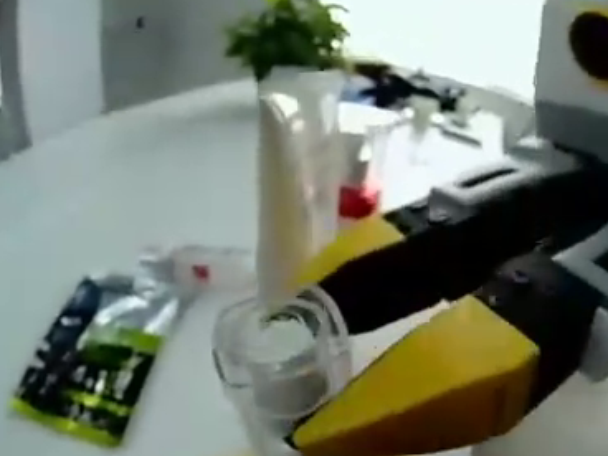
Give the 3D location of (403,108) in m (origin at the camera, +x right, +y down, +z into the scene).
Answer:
(0.318, -0.402, 1.073)

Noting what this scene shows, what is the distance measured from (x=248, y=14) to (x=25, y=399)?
263.8 cm

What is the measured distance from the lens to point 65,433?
162 millimetres

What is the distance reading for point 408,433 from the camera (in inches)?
2.12

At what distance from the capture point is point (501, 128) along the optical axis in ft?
4.01

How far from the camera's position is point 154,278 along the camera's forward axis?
0.985ft

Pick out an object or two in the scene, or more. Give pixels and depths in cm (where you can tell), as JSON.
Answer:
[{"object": "small clear-capped bottle", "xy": [273, 370]}, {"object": "potted plant", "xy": [296, 32], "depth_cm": 82.6}, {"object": "green-black sachet", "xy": [93, 361], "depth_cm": 21.3}]

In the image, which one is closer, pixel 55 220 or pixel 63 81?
pixel 55 220

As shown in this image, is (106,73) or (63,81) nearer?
(63,81)

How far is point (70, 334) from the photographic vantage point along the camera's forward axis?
9.14 inches

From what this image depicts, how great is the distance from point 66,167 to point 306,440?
733 millimetres

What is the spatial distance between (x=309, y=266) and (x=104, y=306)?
243 millimetres

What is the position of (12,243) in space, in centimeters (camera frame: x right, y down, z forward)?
(-39.2, -0.6, 35.6)

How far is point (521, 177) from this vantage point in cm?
10.0

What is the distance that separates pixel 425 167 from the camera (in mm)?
612

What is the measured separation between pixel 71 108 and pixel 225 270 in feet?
8.89

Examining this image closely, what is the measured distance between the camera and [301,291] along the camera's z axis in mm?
88

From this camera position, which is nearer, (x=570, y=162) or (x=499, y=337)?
(x=499, y=337)
